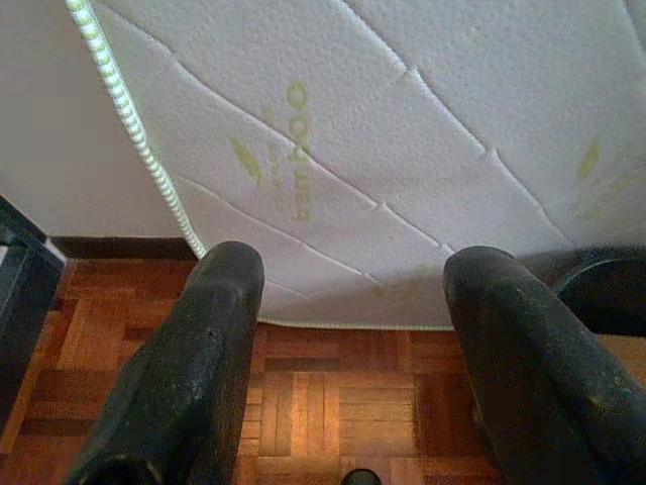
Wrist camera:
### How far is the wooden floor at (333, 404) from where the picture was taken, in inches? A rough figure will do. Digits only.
26

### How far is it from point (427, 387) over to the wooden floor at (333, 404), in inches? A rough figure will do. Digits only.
6

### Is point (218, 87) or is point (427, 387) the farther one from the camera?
point (427, 387)

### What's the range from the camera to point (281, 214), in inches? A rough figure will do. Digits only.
14

